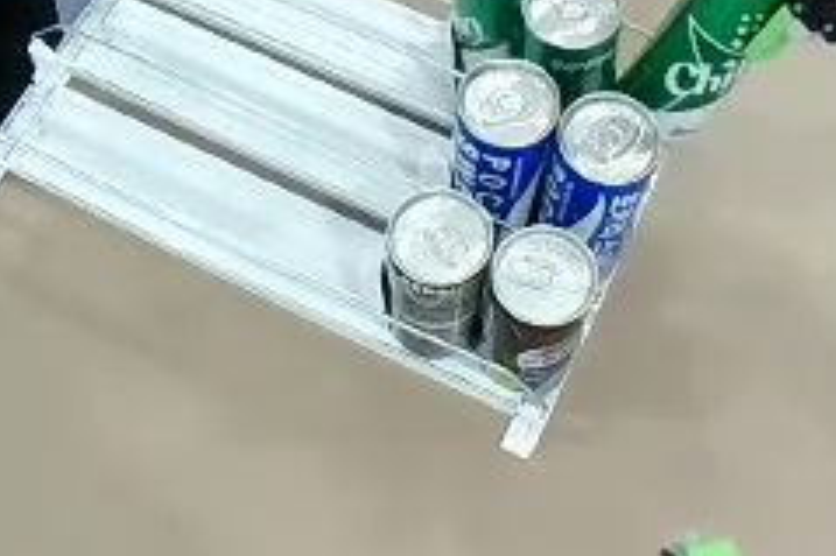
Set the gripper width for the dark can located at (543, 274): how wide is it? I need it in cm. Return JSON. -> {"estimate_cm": 4.8}
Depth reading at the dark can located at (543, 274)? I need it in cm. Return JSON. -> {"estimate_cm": 59.2}
